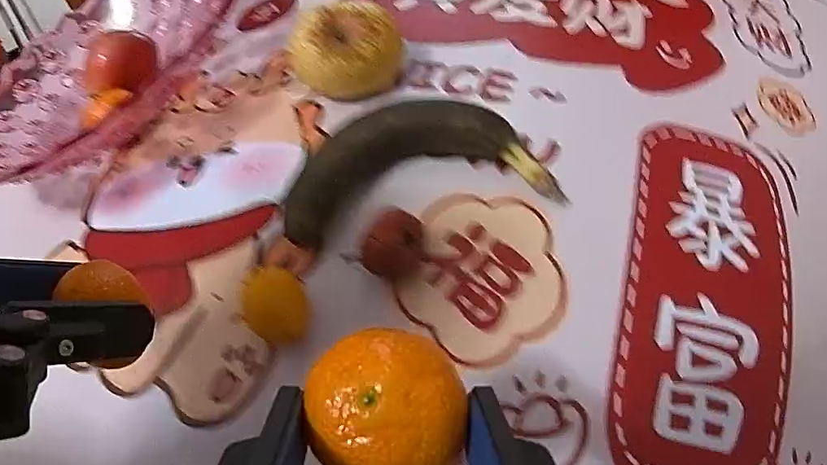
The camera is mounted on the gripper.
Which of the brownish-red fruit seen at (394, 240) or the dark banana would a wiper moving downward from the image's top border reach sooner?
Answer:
the dark banana
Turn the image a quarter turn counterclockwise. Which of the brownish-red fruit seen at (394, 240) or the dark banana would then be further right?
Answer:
the brownish-red fruit
